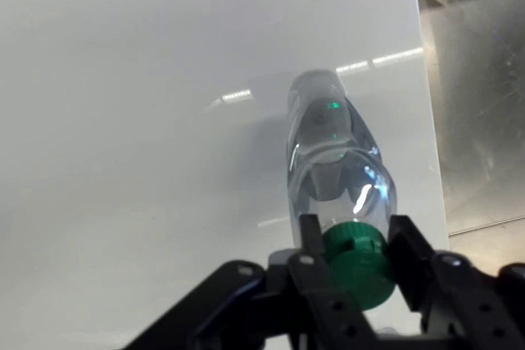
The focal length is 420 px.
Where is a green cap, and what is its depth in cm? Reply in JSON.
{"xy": [353, 238], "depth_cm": 16.0}
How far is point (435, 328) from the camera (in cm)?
11.4
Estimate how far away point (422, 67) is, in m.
0.39
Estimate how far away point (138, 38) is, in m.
0.37
